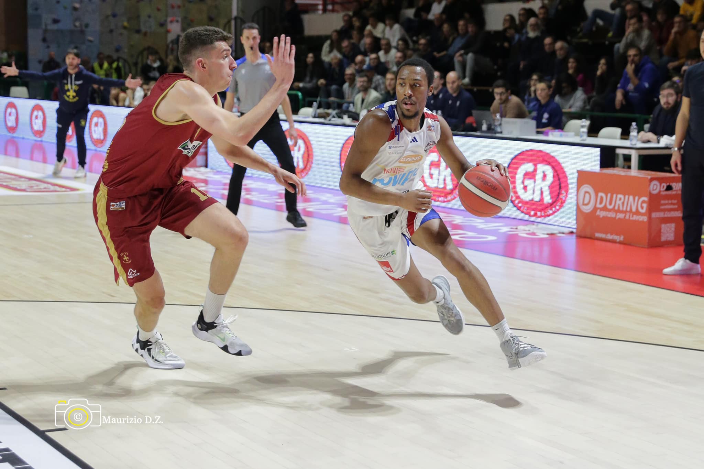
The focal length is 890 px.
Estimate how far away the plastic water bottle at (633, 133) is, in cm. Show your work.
Opposite edges: (634, 121), (632, 145)
Real size ≈ 23.3 cm
Size in pixels = √((634 - 632)² + (145 - 121)²) = 24 px
Distance = focal length × real size / size in pixels = 890 × 23.3 / 24 = 864.0 cm
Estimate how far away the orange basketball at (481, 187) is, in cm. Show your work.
Opposite edges: (457, 189), (511, 189)
Real size ≈ 26.4 cm
Size in pixels = 511 - 457 = 54 px
Distance = focal length × real size / size in pixels = 890 × 26.4 / 54 = 435.1 cm
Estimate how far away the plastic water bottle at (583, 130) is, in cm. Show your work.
Opposite edges: (585, 118), (582, 140)
Real size ≈ 22.9 cm
Size in pixels = √((585 - 582)² + (140 - 118)²) = 22 px
Distance = focal length × real size / size in pixels = 890 × 22.9 / 22 = 926.4 cm
